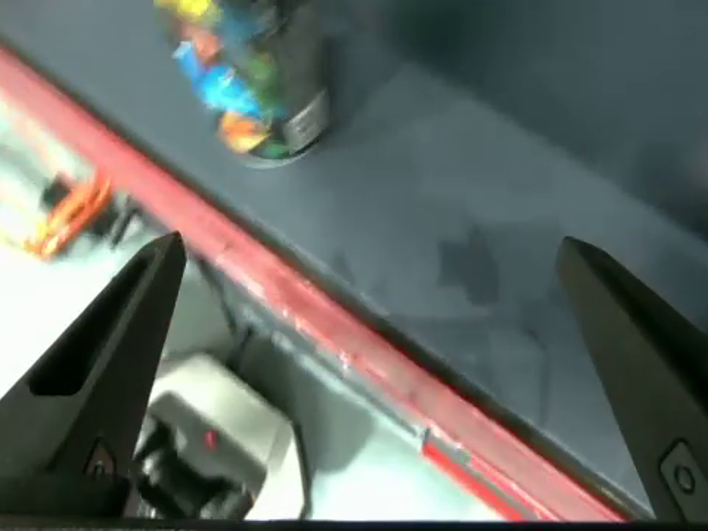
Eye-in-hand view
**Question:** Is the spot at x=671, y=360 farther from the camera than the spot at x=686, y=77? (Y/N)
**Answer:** N.

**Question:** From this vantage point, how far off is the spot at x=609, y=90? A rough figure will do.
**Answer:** 30cm.

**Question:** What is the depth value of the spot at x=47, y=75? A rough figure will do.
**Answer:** 33cm.

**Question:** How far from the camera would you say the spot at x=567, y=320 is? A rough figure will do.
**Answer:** 26cm.

